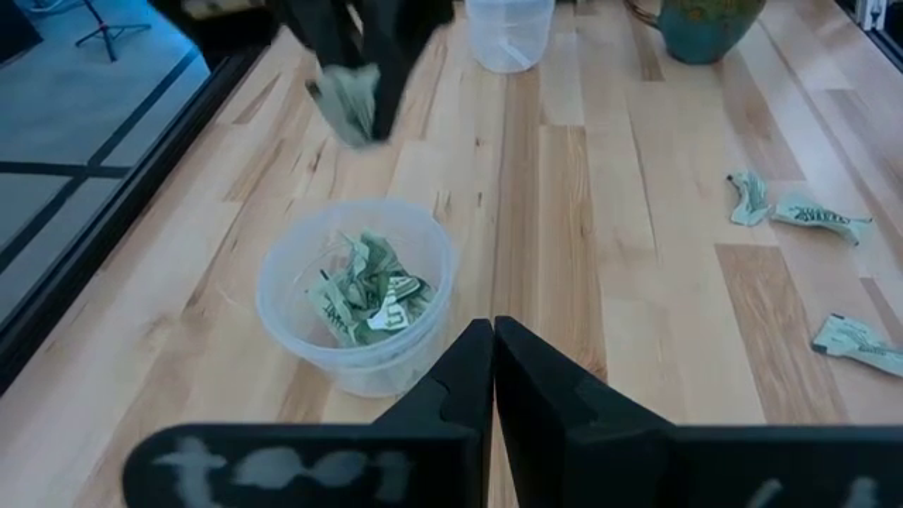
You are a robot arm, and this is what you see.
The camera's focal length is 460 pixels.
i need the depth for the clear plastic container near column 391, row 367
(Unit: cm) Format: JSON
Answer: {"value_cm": 23.9}
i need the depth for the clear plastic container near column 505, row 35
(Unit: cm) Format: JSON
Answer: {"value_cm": 48.2}
